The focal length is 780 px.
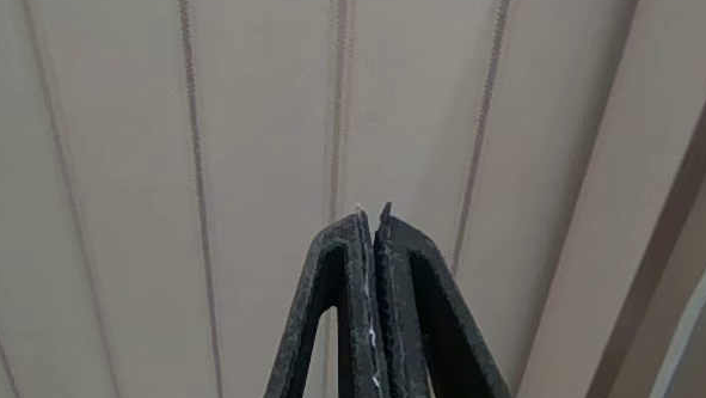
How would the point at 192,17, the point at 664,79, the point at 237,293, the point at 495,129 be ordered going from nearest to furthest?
the point at 664,79
the point at 192,17
the point at 495,129
the point at 237,293

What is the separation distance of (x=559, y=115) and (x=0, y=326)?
554 mm

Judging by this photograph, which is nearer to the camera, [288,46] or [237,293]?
[288,46]

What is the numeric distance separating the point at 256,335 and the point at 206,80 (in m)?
0.278

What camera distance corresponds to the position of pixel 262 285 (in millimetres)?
714

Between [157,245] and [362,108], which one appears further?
[157,245]

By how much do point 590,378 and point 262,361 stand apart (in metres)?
0.360

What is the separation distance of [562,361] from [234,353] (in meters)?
0.316

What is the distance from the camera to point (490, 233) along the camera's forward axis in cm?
68.2

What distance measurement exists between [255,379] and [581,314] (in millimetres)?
361

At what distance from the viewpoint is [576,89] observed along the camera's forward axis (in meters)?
0.602

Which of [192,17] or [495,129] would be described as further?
[495,129]

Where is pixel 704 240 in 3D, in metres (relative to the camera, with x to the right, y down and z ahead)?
(0.289, 0.036, 0.659)

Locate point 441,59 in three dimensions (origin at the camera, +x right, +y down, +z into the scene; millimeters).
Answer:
(63, -101, 584)

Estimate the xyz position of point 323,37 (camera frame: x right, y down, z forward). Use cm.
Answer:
(-2.3, -11.5, 57.1)

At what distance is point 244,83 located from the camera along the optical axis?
592mm

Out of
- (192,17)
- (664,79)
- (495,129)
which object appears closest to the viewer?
(664,79)

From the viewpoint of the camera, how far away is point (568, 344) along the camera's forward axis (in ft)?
2.114

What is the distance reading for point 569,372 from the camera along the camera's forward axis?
0.641 m

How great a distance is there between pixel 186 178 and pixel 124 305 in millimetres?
166

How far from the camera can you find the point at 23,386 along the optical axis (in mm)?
794

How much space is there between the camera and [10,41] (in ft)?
1.848

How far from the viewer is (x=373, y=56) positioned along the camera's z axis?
581 millimetres
